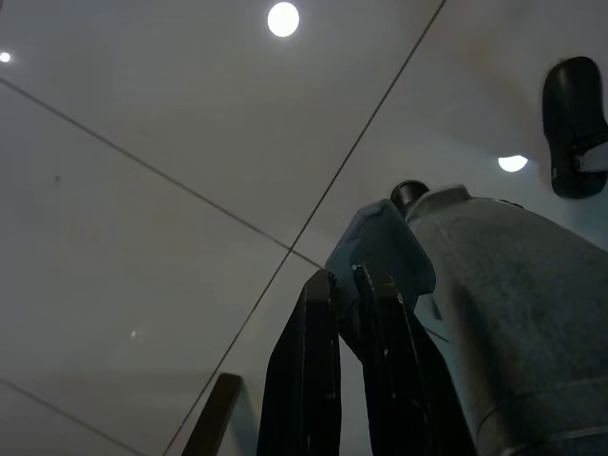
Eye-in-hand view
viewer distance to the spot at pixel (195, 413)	74.4 cm
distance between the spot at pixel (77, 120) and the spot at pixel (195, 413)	57.5 cm
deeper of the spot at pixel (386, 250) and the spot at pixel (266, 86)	the spot at pixel (266, 86)
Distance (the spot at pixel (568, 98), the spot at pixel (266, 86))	43.7 cm
